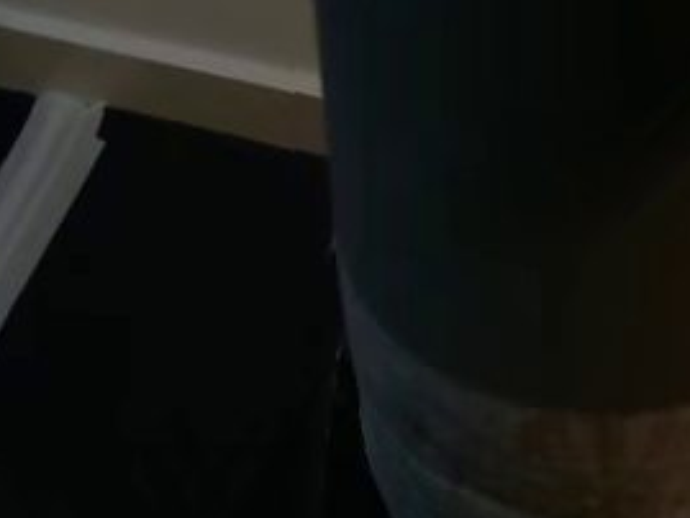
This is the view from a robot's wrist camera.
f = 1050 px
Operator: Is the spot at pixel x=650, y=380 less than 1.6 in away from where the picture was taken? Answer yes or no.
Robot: No
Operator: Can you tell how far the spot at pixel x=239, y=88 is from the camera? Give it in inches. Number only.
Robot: 32.3
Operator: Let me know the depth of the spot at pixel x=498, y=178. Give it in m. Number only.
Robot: 0.049
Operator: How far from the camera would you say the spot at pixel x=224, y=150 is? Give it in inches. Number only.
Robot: 33.0
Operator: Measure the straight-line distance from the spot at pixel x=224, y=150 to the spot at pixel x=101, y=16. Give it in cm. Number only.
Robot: 13.8
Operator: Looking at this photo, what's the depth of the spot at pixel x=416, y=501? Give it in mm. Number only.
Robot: 62
